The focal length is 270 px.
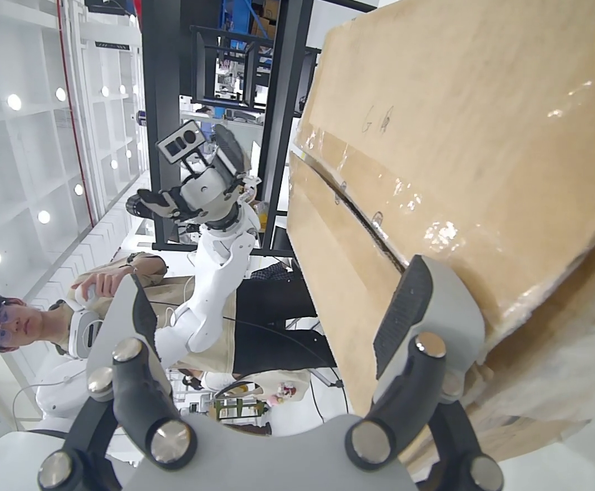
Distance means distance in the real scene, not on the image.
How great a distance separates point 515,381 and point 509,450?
0.375ft

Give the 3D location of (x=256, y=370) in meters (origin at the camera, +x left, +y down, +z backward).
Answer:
(0.147, 0.445, -0.922)

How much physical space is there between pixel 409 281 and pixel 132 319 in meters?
0.094

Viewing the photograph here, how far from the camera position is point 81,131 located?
12.918 feet

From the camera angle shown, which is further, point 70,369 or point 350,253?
point 70,369

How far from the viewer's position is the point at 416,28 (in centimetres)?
13.7

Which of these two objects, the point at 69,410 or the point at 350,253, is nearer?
the point at 350,253

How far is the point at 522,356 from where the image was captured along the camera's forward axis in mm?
87

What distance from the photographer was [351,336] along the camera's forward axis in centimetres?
18.4

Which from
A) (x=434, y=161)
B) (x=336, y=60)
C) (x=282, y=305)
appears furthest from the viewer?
(x=282, y=305)

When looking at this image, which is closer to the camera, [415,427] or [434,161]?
[415,427]

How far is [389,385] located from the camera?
72 mm

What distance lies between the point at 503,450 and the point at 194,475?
192 mm

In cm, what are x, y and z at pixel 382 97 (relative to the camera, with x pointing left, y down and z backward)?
(-5.0, -8.7, -15.9)

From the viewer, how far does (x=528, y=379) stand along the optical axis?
9.0cm

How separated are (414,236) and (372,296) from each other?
0.168ft

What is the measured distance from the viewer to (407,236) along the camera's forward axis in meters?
0.125

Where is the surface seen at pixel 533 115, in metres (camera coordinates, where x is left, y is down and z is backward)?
(-0.071, -0.039, -0.079)

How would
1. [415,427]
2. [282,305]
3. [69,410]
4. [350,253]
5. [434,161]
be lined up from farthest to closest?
[282,305] > [69,410] > [350,253] > [434,161] > [415,427]

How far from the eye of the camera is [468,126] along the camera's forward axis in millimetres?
101

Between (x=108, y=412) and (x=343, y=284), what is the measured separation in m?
0.155

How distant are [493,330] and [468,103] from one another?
8.4 centimetres

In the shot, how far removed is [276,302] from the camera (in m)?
0.960
